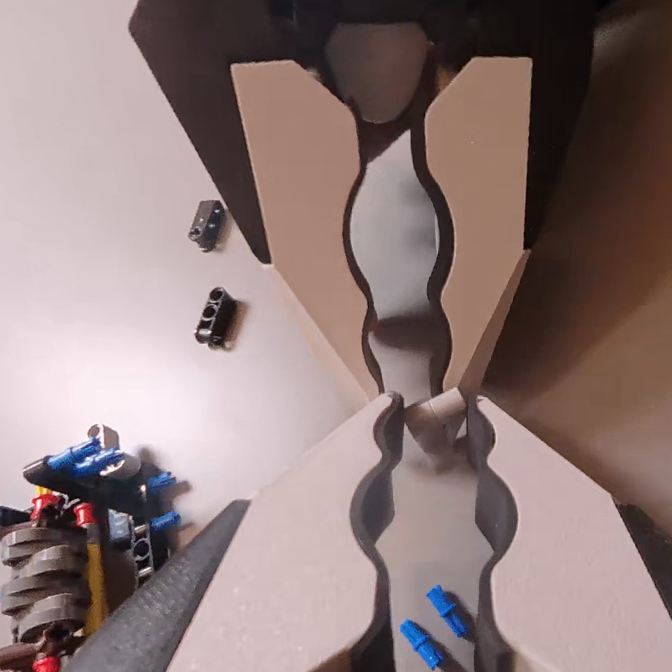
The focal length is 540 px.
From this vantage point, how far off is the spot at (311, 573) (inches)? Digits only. 3
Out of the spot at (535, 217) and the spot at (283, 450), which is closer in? spot at (535, 217)
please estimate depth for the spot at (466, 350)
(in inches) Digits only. 6
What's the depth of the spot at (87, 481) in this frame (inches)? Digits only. 7
